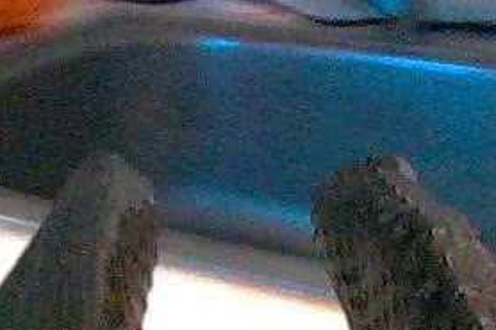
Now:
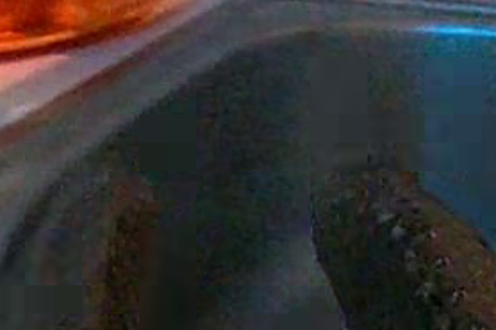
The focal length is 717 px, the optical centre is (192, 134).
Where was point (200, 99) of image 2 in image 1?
[59, 75]
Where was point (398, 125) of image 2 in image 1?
[206, 108]
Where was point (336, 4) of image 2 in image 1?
[167, 25]
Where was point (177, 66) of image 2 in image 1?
[45, 53]
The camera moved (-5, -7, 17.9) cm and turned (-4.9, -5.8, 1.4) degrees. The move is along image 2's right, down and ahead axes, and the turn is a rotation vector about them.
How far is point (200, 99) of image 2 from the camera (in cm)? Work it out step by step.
In image 1: (59, 75)
Lens distortion: small
With the camera's turn undone = (59, 75) rotated by (4.9, 5.8, -1.4) degrees = (130, 16)
Disparity in y = 16 - 99 = -83 px
Pixels from centre = 16 - 134 = -118 px
Depth = (focal length · move down - pixels from centre · move ahead) / disparity = (717 · (-7) - (-118) · 17.9) / (-83) = (-5019 - (-2112.2)) / (-83) = -2906.8 / (-83) = 35.0 cm
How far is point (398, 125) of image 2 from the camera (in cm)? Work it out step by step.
In image 1: (206, 108)
Lens distortion: small
With the camera's turn undone = (206, 108) rotated by (4.9, 5.8, -1.4) degrees = (278, 45)
Disparity in x = 278 - 398 = -120 px
Pixels from centre = 278 - 192 = 86 px
Depth = (focal length · move right - pixels from centre · move ahead) / disparity = (717 · (-5) - 86 · 17.9) / (-120) = (-3585 - 1539.4) / (-120) = -5124.4 / (-120) = 42.7 cm
